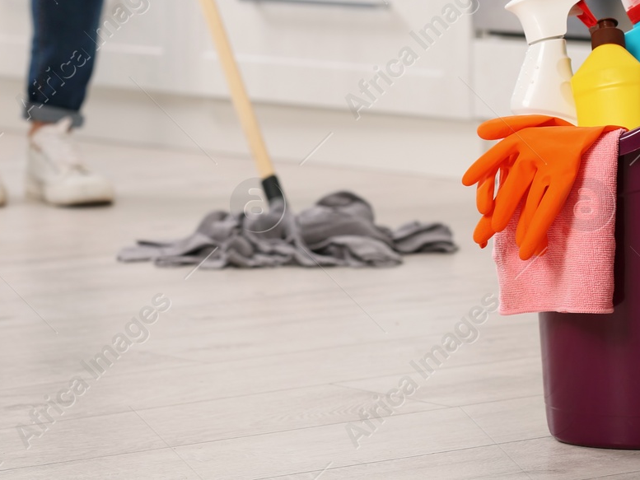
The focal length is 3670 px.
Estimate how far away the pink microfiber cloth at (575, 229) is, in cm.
434.9
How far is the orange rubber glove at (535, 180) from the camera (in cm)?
436.7
